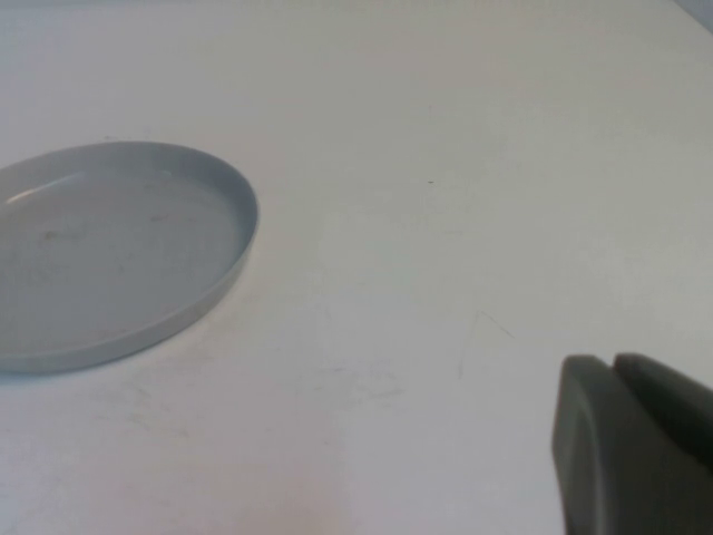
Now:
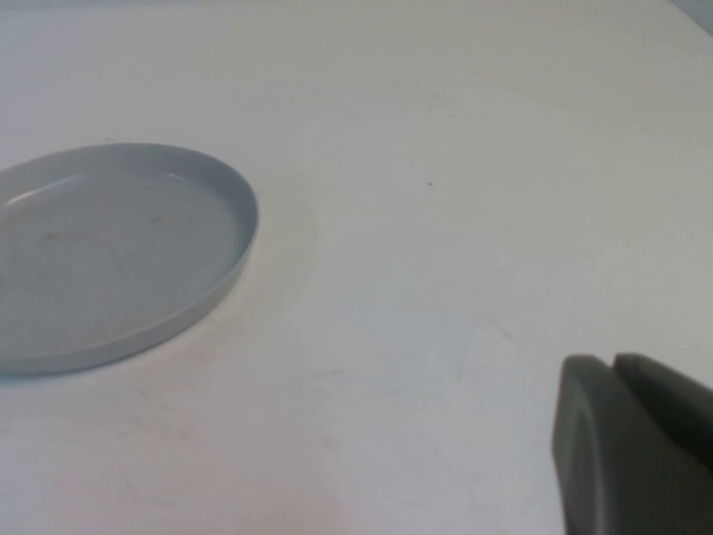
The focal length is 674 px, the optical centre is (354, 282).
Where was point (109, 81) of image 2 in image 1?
[109, 81]
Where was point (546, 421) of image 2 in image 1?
[545, 421]
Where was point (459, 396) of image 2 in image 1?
[458, 395]
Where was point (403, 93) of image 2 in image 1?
[403, 92]
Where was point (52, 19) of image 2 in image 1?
[53, 19]
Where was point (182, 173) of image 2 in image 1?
[181, 172]
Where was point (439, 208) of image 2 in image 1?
[439, 208]
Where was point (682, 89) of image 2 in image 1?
[682, 90]
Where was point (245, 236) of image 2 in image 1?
[245, 235]
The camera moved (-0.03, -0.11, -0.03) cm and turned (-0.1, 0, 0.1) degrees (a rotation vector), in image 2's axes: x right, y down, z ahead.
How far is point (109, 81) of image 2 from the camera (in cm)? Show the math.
Match in image 1: (109, 81)
Lens distortion: small
Corrected for the turn = (109, 81) rotated by (0.1, 0, -0.1) degrees = (109, 80)
Shift in y = 80 - 81 = -1 px, too small to triangulate
Estimated depth ≈ 63.8 cm
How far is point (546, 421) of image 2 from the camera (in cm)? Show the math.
Match in image 1: (545, 421)
Lens distortion: small
Corrected for the turn = (545, 421) rotated by (0.1, 0, -0.1) degrees = (545, 419)
Shift in y = 419 - 421 = -2 px, too small to triangulate
Estimated depth ≈ 32.4 cm
